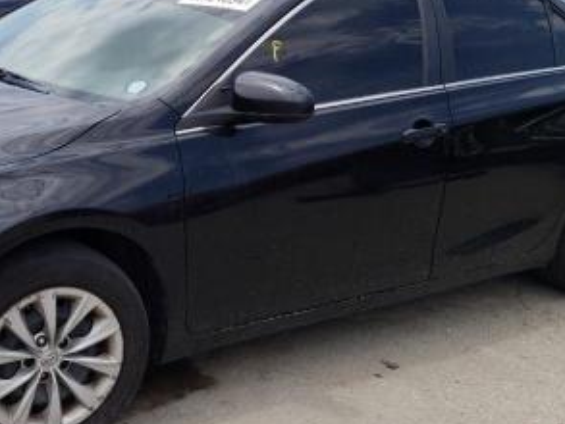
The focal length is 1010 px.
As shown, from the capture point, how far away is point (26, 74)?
12.2ft

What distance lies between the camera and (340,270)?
3866 millimetres

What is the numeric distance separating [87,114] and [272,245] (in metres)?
0.81

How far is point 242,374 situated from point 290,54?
1.24m

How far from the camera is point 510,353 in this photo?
4.42m

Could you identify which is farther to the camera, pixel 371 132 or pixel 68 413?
pixel 371 132

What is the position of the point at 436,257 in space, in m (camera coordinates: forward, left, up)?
(4.22, -0.62, -0.18)

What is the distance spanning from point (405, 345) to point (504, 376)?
416 mm

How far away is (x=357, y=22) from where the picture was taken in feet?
12.8

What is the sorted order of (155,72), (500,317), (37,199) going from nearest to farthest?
(37,199)
(155,72)
(500,317)

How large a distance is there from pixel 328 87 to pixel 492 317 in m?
1.60

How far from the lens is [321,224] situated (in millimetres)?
3723

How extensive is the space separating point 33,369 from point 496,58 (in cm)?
239

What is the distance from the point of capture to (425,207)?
13.3 ft

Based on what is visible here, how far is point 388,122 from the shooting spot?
12.8ft

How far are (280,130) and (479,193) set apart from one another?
109cm

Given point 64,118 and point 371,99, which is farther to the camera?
point 371,99

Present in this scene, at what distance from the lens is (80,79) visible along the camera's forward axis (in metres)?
3.59

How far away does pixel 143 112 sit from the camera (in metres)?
3.29

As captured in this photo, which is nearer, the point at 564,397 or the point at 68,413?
the point at 68,413

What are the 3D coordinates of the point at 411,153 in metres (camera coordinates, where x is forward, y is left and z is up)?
(3.96, -0.49, 0.23)

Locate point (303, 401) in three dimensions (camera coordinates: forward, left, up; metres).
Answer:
(3.79, -0.07, -0.70)

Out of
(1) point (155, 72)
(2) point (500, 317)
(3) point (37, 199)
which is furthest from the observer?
(2) point (500, 317)
